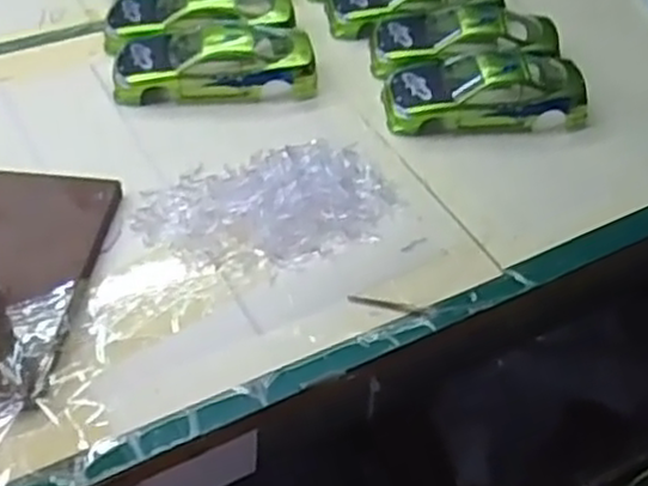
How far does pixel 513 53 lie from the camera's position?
20.71 inches

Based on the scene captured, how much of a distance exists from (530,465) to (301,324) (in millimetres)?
582

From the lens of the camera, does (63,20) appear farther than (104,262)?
Yes

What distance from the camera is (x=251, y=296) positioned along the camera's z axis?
430mm

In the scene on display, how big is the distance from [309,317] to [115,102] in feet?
0.708

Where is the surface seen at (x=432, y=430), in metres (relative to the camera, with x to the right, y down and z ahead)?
(0.120, 0.208, 0.903)

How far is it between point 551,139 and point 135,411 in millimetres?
313

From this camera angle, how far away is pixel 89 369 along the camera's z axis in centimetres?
39.3

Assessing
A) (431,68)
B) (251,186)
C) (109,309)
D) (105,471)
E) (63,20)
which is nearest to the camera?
(105,471)

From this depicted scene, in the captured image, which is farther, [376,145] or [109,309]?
[376,145]

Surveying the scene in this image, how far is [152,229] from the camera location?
1.508ft

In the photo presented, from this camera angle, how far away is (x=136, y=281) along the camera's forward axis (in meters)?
0.433

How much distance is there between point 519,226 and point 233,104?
0.203 metres

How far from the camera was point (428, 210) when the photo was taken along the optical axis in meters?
0.480

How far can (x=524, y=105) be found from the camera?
1.699 ft

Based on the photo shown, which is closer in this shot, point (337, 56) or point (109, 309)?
point (109, 309)

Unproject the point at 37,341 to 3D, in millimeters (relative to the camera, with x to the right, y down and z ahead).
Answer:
(-135, 47, 396)

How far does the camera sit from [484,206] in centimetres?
48.6

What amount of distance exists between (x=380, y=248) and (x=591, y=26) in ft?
0.910

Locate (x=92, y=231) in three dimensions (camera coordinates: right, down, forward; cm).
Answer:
(-12.3, -0.6, 44.8)

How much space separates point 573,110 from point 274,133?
0.624ft

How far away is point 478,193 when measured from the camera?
19.46 inches

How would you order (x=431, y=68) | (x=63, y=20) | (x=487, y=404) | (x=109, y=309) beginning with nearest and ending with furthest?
(x=109, y=309)
(x=431, y=68)
(x=63, y=20)
(x=487, y=404)
